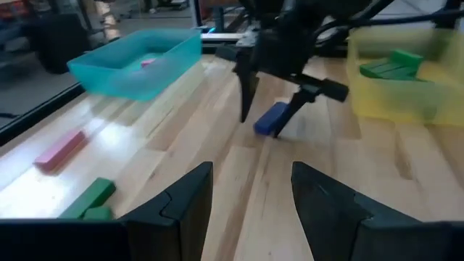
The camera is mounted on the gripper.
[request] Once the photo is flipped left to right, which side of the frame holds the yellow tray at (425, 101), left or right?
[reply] left
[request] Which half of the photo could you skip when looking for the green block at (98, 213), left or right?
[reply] right
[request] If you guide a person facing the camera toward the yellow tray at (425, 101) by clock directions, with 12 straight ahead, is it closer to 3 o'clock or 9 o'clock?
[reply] 9 o'clock
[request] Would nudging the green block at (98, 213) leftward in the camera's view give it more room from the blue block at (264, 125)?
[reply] yes
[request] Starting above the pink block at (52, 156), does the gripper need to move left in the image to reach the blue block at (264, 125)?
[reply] no
